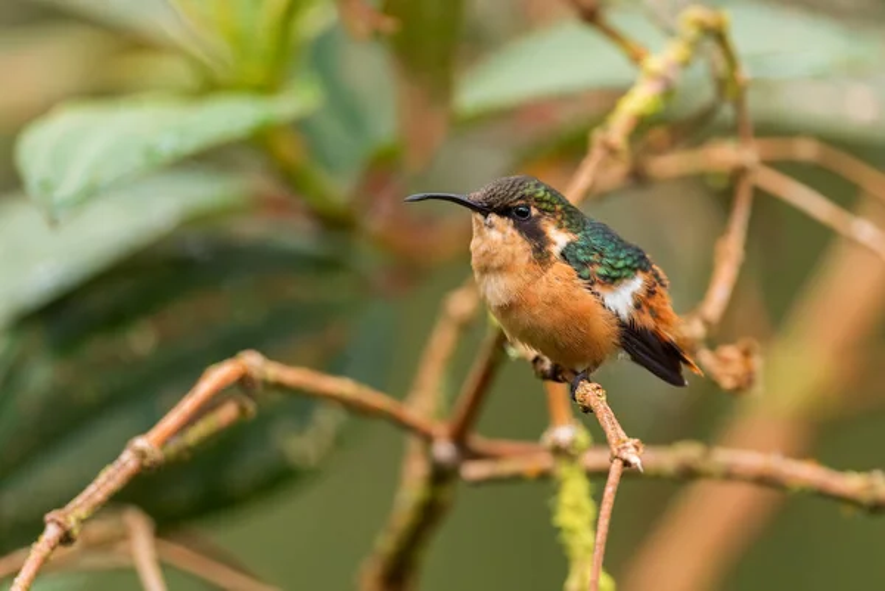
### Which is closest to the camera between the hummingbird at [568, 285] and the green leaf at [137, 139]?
It looks like the hummingbird is nearer.

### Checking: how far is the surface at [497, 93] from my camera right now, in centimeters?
Estimated at 52.2 centimeters.

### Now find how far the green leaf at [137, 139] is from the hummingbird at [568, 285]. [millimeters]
About 128 millimeters.

